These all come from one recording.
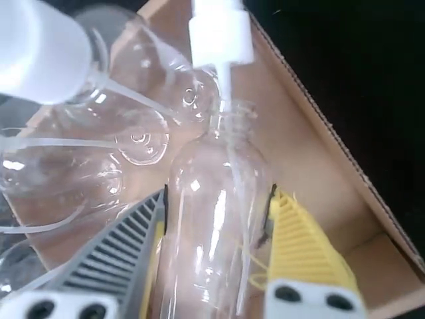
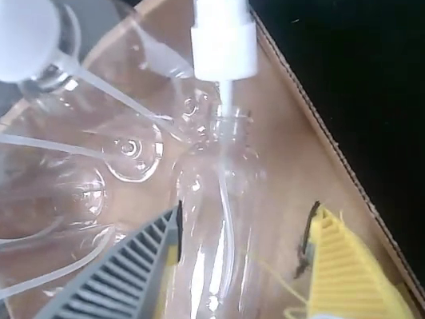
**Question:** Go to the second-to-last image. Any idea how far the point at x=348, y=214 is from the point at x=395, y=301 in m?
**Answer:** 0.04 m

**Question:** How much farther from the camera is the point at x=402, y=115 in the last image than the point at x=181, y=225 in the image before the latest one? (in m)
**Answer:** 0.04 m

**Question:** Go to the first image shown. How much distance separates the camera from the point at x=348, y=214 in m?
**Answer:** 0.16 m

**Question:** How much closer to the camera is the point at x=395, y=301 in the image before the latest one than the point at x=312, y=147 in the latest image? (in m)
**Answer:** 0.04 m

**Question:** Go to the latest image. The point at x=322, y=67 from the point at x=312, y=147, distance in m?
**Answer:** 0.04 m

